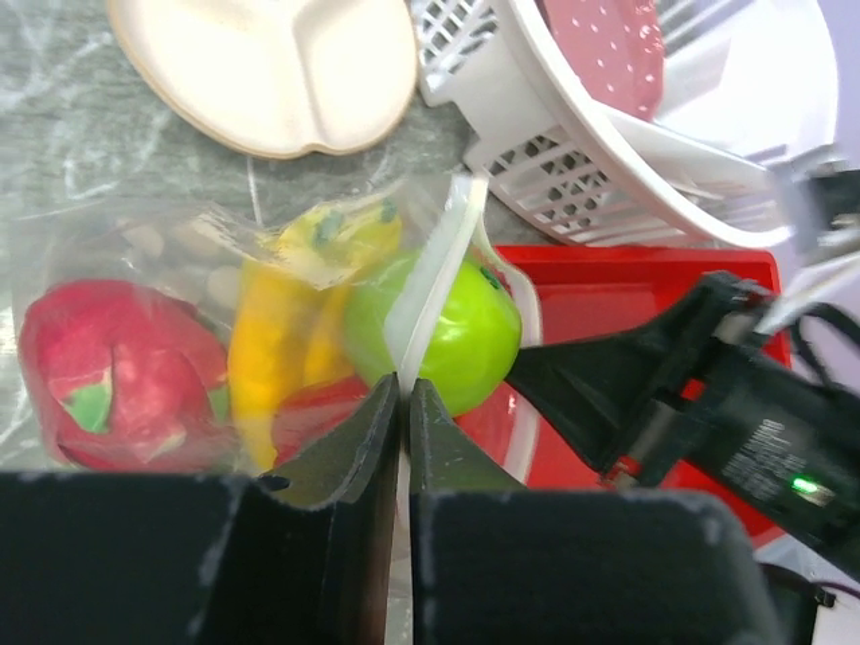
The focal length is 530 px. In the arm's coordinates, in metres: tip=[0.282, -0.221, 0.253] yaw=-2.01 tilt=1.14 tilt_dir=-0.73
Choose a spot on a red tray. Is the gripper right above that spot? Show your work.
Red tray: pixel (595, 292)
Going straight down, the gripper lands at: (233, 405)
Gap right in the image ≈ 0.336 m
Gap up in the image ≈ 0.119 m
Image right, in the arm's axes = (cos(yaw), sin(yaw)) = (cos(-2.01), sin(-2.01)) = (-0.425, -0.905)
Image up, in the arm's axes = (-sin(yaw), cos(yaw)) = (0.905, -0.425)
Move = gap right · image right + gap up · image up = 0.336 · (-0.425, -0.905) + 0.119 · (0.905, -0.425) = (-0.035, -0.355) m
Target = tip + move = (0.282, -0.221) + (-0.035, -0.355) = (0.247, -0.576) m
Distance to move = √((-0.035)² + (-0.355)²) = 0.357 m
Lined up (within 0.02 m)? 0.357 ≥ 0.02, so no
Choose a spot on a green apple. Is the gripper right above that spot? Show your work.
Green apple: pixel (473, 348)
Going straight down, the gripper lands at: (233, 405)
Gap right in the image ≈ 0.060 m
Gap up in the image ≈ 0.021 m
Image right, in the arm's axes = (cos(yaw), sin(yaw)) = (cos(-2.01), sin(-2.01)) = (-0.425, -0.905)
Image up, in the arm's axes = (-sin(yaw), cos(yaw)) = (0.905, -0.425)
Move = gap right · image right + gap up · image up = 0.060 · (-0.425, -0.905) + 0.021 · (0.905, -0.425) = (-0.006, -0.063) m
Target = tip + move = (0.282, -0.221) + (-0.006, -0.063) = (0.276, -0.284) m
Distance to move = √((-0.006)² + (-0.063)²) = 0.063 m
Lined up (within 0.02 m)? 0.063 ≥ 0.02, so no
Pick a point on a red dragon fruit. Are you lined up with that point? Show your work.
Red dragon fruit: pixel (121, 363)
Going straight down, the gripper lands at: (233, 405)
Gap right in the image ≈ -0.069 m
Gap up in the image ≈ 0.016 m
Image right, in the arm's axes = (cos(yaw), sin(yaw)) = (cos(-2.01), sin(-2.01)) = (-0.425, -0.905)
Image up, in the arm's axes = (-sin(yaw), cos(yaw)) = (0.905, -0.425)
Move = gap right · image right + gap up · image up = -0.069 · (-0.425, -0.905) + 0.016 · (0.905, -0.425) = (0.044, 0.056) m
Target = tip + move = (0.282, -0.221) + (0.044, 0.056) = (0.326, -0.165) m
Distance to move = √(0.044² + 0.056²) = 0.071 m
Lined up (within 0.02 m)? 0.071 ≥ 0.02, so no
